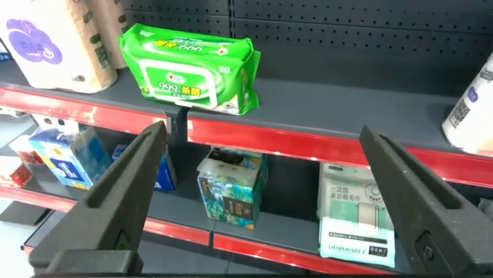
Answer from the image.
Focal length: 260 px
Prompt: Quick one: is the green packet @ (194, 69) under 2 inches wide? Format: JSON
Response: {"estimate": false}

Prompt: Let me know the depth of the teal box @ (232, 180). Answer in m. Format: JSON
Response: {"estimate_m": 0.564}

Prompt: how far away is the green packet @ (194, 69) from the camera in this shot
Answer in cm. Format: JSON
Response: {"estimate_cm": 34.4}

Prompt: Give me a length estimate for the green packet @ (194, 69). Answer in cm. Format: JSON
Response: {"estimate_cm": 19.1}

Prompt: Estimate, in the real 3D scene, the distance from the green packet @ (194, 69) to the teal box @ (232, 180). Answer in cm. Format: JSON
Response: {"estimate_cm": 28.8}

